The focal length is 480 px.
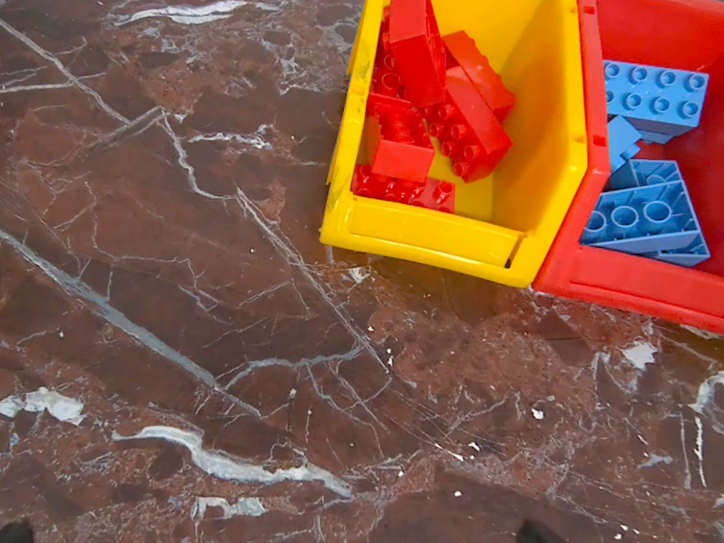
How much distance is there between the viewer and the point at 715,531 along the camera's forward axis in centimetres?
29.3

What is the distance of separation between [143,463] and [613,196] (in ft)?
0.992

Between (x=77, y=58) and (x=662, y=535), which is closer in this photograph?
(x=662, y=535)

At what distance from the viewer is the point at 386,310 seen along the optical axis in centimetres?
29.5

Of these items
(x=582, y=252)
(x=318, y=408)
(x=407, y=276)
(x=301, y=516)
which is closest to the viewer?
(x=301, y=516)

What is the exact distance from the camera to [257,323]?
27.3 cm

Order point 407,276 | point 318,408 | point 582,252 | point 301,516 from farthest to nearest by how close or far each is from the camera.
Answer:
point 407,276 > point 582,252 > point 318,408 > point 301,516

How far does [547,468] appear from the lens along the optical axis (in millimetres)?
283

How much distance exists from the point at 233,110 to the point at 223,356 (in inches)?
6.40

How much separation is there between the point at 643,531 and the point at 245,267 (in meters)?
0.251

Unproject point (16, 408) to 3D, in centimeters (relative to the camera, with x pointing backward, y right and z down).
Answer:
(-22.3, -18.0, 6.7)

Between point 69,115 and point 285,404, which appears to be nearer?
point 285,404

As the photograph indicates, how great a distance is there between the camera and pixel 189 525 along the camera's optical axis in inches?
8.88

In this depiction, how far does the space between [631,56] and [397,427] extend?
27.7 centimetres

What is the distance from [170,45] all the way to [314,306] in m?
0.211

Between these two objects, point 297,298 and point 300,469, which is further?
point 297,298

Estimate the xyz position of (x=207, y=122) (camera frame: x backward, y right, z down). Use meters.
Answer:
(-0.316, -0.106, -0.095)

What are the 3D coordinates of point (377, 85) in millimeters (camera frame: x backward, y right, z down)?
(-328, 8, -115)

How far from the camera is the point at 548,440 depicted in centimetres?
28.9

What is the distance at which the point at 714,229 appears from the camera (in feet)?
1.080

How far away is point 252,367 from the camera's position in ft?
0.862

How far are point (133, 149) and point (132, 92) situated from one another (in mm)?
45

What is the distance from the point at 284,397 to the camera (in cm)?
26.1
